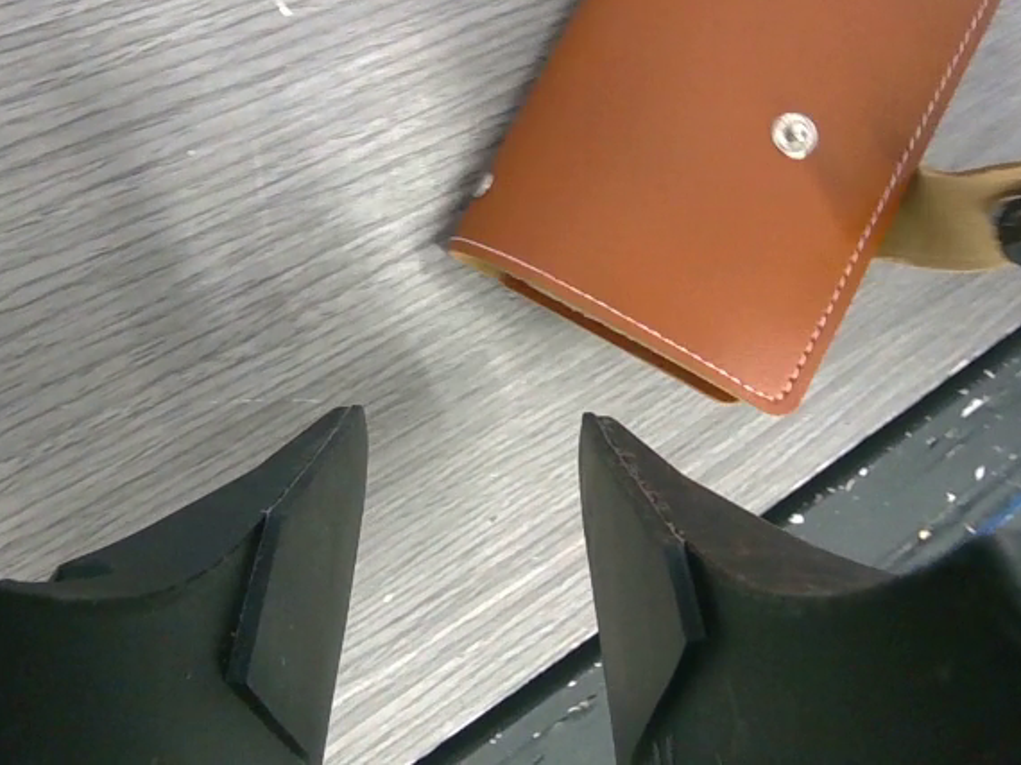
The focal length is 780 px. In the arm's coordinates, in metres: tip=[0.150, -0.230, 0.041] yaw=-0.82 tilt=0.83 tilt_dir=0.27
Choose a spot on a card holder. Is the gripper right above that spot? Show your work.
Card holder: at (728, 119)
Spot straight below the gripper: (408, 400)
Offset right in the picture ≈ 0.054 m
Offset up in the picture ≈ 0.061 m
Picture right, in the arm's axes = (cos(yaw), sin(yaw)) = (cos(-0.82), sin(-0.82)) = (0.682, -0.731)
Picture up, in the arm's axes = (-sin(yaw), cos(yaw)) = (0.731, 0.682)
Move = offset right × picture right + offset up × picture up = 0.054 × (0.682, -0.731) + 0.061 × (0.731, 0.682) = (0.081, 0.002) m
Target = tip + move = (0.150, -0.230) + (0.081, 0.002) = (0.231, -0.228) m
Length of the move = √(0.081² + 0.002²) = 0.081 m
Lined up (within 0.02 m)? 0.081 ≥ 0.02, so no
